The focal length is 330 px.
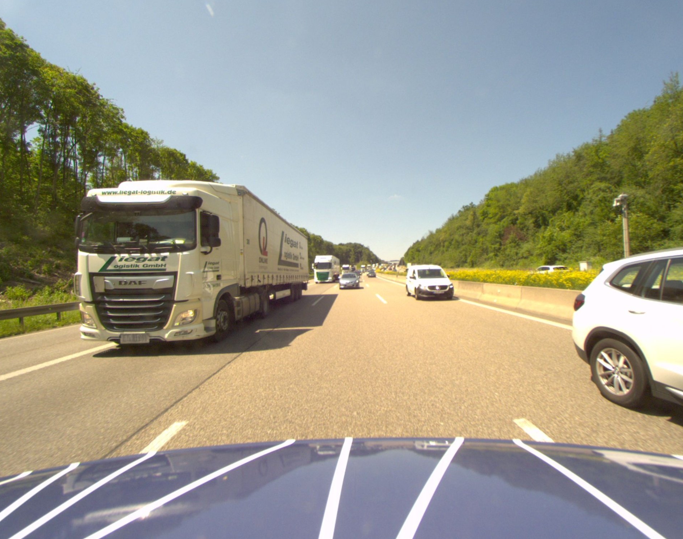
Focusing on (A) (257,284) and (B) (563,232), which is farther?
(B) (563,232)

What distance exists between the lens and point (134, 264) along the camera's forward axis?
6432mm

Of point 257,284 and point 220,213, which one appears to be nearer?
point 220,213

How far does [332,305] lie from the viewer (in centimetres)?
1609

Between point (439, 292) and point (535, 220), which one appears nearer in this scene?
point (439, 292)

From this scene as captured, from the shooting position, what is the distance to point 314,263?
4601cm

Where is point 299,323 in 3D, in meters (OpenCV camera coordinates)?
(-1.38, 1.78, 10.82)

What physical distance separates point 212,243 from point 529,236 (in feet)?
257

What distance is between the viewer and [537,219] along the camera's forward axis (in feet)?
251

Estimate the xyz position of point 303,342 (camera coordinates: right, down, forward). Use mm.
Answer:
(-929, 1767, 7948)

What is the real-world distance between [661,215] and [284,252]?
45508 mm

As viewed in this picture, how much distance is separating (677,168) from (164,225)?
55.0 metres

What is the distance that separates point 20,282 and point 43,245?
12.1 metres

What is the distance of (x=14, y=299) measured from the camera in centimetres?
1968

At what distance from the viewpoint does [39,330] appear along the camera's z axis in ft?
36.1

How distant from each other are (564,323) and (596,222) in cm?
5944

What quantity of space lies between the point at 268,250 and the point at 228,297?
13.5 ft

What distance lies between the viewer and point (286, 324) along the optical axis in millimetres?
10535

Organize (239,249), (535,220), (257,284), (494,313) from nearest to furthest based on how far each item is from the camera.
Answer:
(239,249)
(257,284)
(494,313)
(535,220)

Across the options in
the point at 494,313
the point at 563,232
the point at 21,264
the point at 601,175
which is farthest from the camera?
the point at 563,232

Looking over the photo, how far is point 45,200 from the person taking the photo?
46.8m

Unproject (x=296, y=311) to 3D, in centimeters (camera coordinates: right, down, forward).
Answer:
(-193, 182, 1403)

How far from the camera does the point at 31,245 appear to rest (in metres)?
30.7
